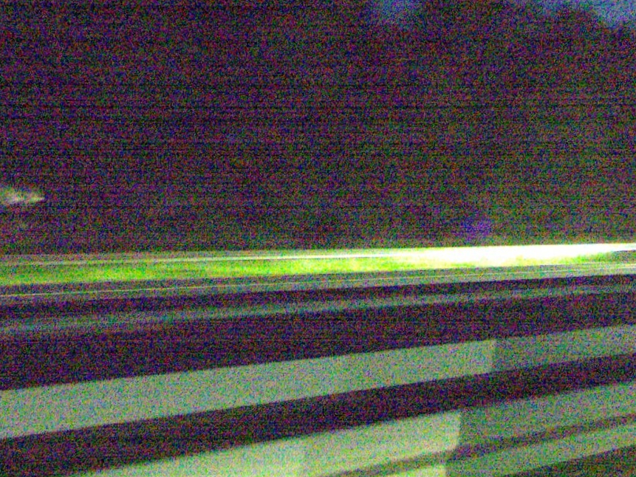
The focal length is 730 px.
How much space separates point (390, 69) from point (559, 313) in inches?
1070

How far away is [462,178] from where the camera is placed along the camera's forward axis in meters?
35.7

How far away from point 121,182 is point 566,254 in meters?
19.3

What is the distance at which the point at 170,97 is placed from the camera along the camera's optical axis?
2780 cm

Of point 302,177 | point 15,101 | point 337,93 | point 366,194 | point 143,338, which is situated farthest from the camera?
point 337,93

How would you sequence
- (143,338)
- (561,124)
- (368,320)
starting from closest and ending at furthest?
(143,338) < (368,320) < (561,124)

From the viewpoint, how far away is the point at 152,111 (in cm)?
2879

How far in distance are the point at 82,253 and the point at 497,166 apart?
22.7 meters

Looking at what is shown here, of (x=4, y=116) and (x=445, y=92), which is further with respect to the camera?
(x=445, y=92)

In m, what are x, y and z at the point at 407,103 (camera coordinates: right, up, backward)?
(4.03, 5.89, -32.95)

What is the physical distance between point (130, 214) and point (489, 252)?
566 inches

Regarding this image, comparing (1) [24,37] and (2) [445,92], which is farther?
(2) [445,92]

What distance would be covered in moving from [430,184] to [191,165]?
11.7 m

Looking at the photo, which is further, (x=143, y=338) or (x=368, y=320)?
(x=368, y=320)

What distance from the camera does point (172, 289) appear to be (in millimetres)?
17812

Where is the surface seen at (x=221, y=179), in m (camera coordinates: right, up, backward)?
(-3.87, 2.27, -28.77)

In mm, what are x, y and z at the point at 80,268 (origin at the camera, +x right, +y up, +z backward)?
(-6976, -846, -21185)

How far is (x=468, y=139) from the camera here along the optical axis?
3617 cm

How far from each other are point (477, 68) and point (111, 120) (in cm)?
2216

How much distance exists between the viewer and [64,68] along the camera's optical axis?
25.8m

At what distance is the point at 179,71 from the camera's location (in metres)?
29.8

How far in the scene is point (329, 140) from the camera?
3241 cm

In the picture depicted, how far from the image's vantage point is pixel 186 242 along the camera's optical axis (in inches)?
1036
